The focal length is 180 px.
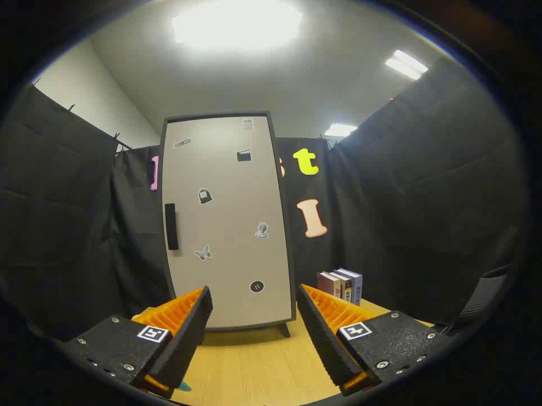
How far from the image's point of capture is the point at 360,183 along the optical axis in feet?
3.48

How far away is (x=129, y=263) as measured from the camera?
39.65 inches

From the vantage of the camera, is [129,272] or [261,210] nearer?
[261,210]

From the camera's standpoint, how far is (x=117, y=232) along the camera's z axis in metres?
1.03

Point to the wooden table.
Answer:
(257, 361)

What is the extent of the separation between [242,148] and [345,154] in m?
0.92

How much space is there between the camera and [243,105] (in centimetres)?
243.2

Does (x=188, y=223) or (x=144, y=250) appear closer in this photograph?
(x=188, y=223)

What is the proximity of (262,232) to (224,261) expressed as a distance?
0.14 meters

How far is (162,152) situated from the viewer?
48.9 centimetres

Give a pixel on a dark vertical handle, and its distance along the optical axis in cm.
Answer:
[171, 226], 43.7 cm

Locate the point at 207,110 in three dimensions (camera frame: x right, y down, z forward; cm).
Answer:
(-95.8, -169.4, 244.4)

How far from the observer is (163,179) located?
474mm

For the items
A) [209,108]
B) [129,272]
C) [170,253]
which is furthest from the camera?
[209,108]

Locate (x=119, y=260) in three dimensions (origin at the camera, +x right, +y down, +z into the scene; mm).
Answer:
(-1125, 486, 978)

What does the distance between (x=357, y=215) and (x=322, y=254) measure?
426mm

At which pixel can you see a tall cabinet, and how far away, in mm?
[223, 225], 485 mm

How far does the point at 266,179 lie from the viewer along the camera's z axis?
531 millimetres

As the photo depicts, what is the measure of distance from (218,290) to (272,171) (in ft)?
1.40

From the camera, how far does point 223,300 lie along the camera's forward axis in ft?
1.46
